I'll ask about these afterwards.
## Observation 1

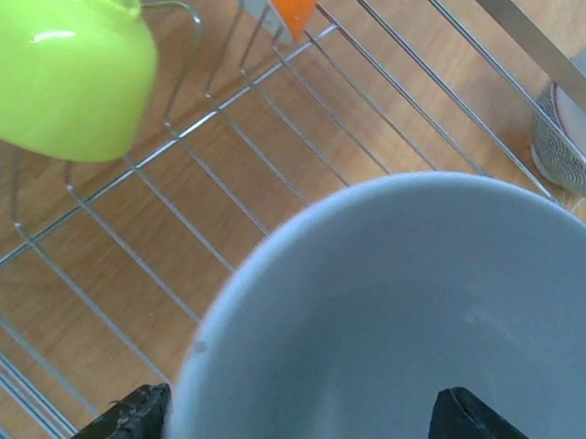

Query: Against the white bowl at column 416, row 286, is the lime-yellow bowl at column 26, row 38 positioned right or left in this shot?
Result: left
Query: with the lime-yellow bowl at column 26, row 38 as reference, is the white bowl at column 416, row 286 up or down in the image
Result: down
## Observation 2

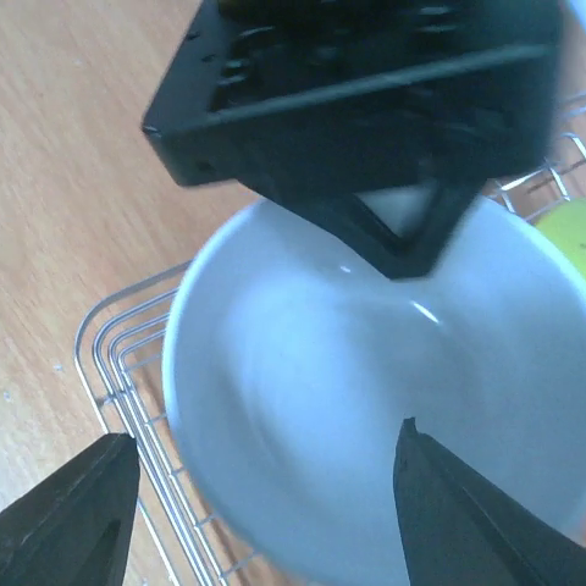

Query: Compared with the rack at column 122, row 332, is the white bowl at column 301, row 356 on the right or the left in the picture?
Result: right
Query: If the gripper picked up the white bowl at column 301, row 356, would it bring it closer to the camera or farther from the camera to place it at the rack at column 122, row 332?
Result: farther
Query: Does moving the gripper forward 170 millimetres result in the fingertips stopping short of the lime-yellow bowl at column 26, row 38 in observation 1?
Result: no
